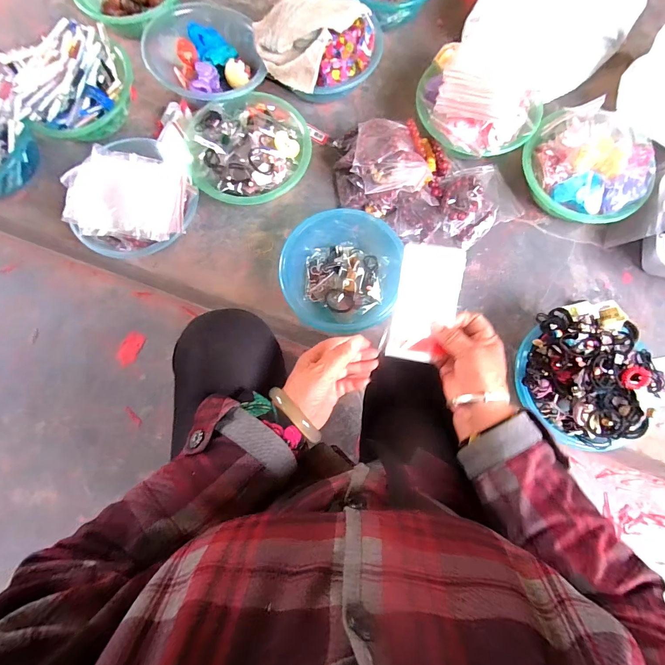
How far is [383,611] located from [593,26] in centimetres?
112.5

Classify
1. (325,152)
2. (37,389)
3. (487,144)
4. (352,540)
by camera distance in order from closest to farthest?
(352,540), (487,144), (325,152), (37,389)

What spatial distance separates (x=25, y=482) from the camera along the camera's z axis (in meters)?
0.79

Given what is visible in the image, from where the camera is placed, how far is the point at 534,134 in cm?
66.7

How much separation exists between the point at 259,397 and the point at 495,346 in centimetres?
25.9

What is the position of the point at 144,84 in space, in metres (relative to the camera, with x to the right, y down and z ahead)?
(-0.408, -0.536, 0.788)

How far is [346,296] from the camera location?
0.66 m

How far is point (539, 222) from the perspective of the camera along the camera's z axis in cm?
70.8

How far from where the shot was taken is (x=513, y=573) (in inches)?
7.98

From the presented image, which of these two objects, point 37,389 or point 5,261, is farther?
point 5,261

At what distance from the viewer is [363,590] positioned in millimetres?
183

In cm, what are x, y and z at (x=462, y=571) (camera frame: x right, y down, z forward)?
(8.0, 14.6, 20.0)

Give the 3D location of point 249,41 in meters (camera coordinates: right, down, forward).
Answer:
(-0.175, -0.613, 0.767)

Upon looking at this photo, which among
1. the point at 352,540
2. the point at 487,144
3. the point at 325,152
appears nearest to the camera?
the point at 352,540

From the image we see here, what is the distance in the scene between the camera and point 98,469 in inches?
30.53

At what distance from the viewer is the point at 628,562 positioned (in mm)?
275

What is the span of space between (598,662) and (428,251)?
0.34 metres

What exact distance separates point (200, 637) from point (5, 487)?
97.2cm

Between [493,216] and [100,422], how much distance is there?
3.169 feet

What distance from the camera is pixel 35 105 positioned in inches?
26.81

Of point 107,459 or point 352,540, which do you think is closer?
point 352,540

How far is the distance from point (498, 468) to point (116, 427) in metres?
0.82

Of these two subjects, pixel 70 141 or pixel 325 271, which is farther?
pixel 70 141
